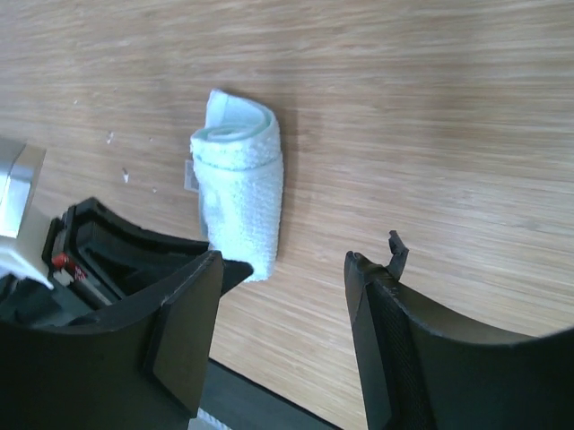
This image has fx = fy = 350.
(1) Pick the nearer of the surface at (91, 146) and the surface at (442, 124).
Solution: the surface at (442, 124)
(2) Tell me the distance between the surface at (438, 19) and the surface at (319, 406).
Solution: 0.339 meters
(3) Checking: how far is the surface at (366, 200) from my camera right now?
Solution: 0.235 meters
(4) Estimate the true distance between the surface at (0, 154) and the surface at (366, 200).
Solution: 0.204 meters
